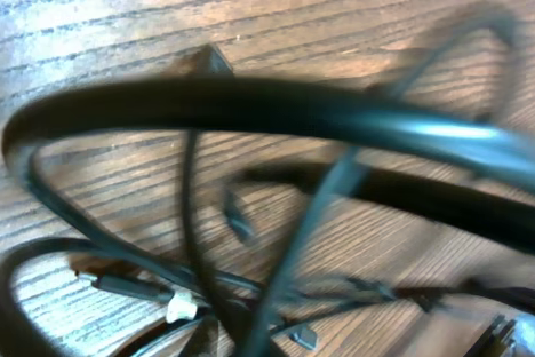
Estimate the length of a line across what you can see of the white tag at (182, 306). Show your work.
Real span: about 1.3 cm
Edge pixels: (167, 306), (197, 306)
Apparent span = 197 - 167 = 30 px
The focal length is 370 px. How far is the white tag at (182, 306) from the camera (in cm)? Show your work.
Depth = focal length * real span / apparent span = 370 * 1.3 / 30 = 16.0 cm
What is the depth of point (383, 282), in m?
0.264
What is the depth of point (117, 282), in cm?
13.2
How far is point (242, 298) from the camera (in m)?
0.174
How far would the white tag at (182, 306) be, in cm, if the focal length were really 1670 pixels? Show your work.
Depth = focal length * real span / apparent span = 1670 * 1.3 / 30 = 72.4 cm
